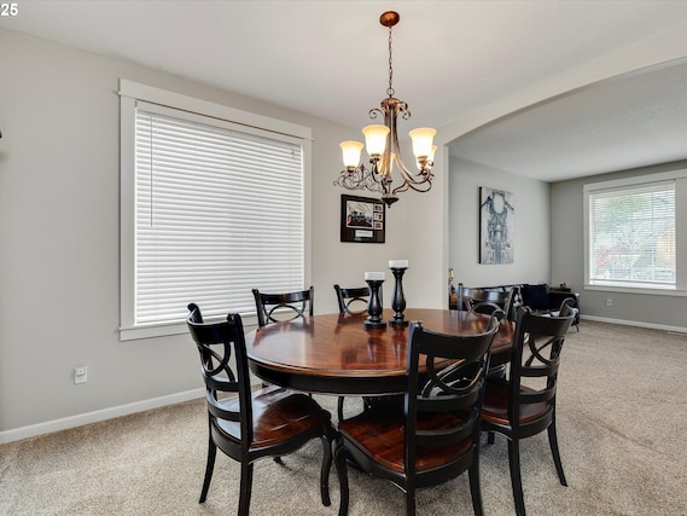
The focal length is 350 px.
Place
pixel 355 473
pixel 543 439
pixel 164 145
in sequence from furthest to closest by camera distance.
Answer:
pixel 164 145, pixel 543 439, pixel 355 473

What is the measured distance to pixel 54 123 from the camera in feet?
7.98

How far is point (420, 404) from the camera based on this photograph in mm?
1274

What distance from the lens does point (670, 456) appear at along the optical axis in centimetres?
206

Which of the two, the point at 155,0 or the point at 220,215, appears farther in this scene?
the point at 220,215

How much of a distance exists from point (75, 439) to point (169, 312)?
99 centimetres

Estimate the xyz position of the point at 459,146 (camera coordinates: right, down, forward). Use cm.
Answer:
(159, -152, 474)

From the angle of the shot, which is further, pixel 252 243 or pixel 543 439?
pixel 252 243

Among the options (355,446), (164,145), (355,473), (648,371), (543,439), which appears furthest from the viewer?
(648,371)

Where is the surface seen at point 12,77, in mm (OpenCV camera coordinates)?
(-2154, -1174, 2310)

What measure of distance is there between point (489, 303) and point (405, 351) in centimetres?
131

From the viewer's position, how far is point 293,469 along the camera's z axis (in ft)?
6.44

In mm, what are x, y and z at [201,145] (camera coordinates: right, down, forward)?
(-1218, -964, 3013)

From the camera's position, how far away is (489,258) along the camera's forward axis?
5686mm

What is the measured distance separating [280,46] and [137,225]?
5.60 feet

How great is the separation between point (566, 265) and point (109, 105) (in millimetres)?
7444

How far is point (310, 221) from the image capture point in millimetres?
3641

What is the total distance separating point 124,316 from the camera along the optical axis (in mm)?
2651

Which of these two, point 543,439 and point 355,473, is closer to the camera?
point 355,473

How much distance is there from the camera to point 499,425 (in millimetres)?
1643

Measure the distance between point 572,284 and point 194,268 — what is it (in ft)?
22.2

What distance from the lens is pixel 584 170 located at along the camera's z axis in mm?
5980

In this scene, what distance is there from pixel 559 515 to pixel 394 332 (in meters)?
1.10
